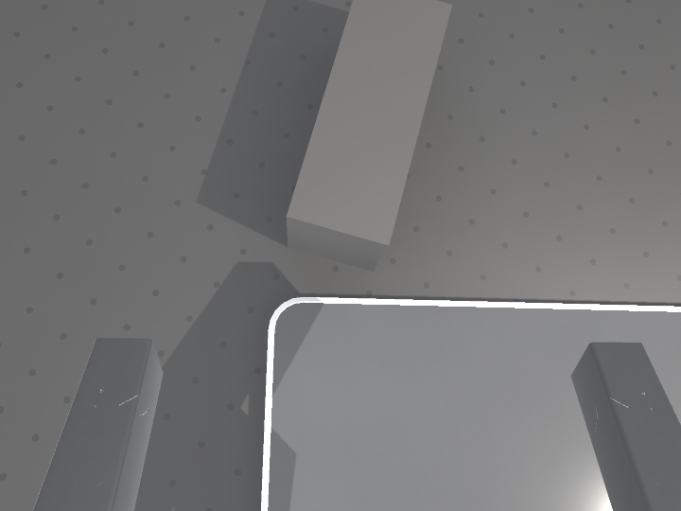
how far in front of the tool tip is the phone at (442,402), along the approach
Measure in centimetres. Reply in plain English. Projected onto the approach axis, the distance from the fingertips to the phone at (442,402) comes to 3.0 cm.
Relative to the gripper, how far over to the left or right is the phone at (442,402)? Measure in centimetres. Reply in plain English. The lateral shift required before the jaws line up with the phone at (442,402) is 2.5 cm right.
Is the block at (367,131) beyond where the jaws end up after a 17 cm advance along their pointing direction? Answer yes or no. no
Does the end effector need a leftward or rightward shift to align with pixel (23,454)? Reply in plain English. To bring the tool in line with pixel (23,454), nudge it left.
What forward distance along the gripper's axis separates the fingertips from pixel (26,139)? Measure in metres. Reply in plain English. Along the tool axis, pixel (26,139) sits beyond the tool tip by 0.104 m.
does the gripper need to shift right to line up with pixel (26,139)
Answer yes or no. no
